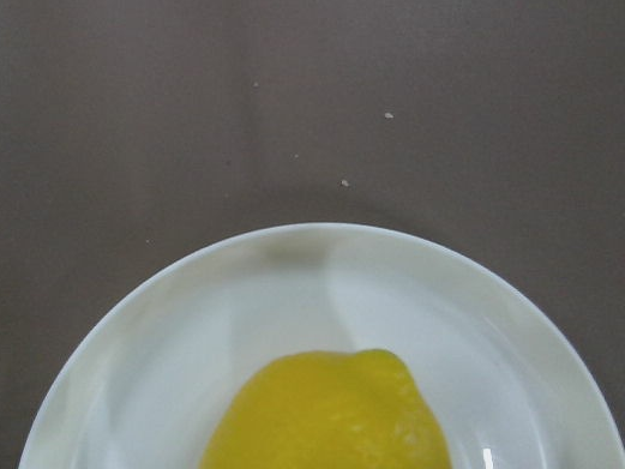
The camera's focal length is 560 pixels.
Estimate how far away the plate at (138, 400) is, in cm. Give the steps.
True span ≈ 14.7 cm
Opposite edges: (79, 346), (570, 346)
Apparent span = 570 - 79 = 491 px
Depth = focal length · true span / apparent span = 560 · 14.7 / 491 = 16.8 cm
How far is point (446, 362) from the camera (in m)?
0.18
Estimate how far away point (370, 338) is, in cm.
18.3
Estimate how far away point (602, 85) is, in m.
0.19
